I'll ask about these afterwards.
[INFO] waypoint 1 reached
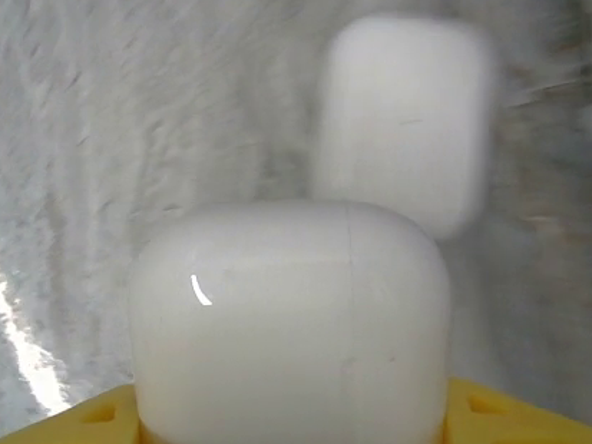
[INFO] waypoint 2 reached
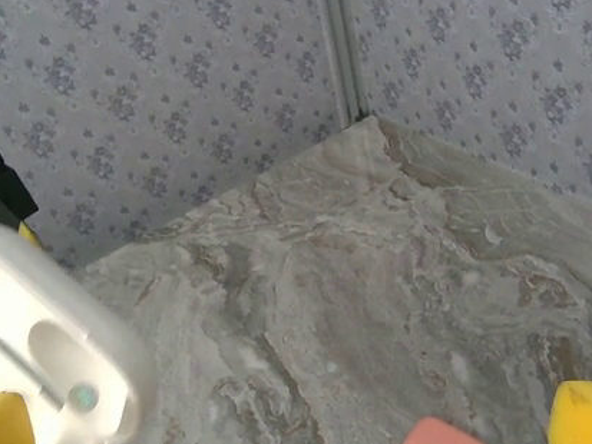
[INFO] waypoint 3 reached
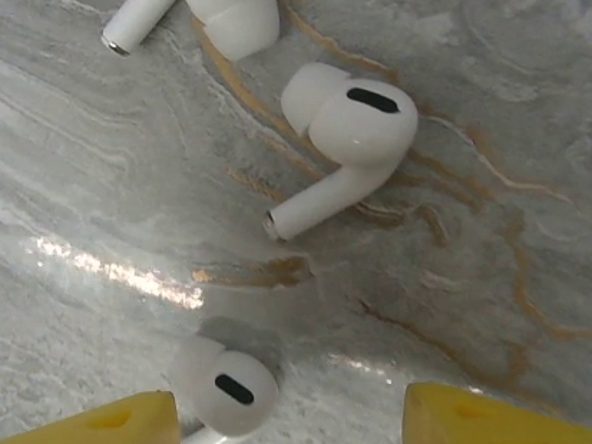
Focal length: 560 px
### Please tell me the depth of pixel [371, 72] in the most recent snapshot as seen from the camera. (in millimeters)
Approx. 96mm

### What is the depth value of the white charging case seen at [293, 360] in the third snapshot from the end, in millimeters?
Approx. 68mm

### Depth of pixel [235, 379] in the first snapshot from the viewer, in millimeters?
Approx. 69mm

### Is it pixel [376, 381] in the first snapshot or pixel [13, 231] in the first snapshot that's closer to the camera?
Pixel [376, 381] in the first snapshot

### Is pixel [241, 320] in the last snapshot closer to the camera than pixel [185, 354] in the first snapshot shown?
Nope

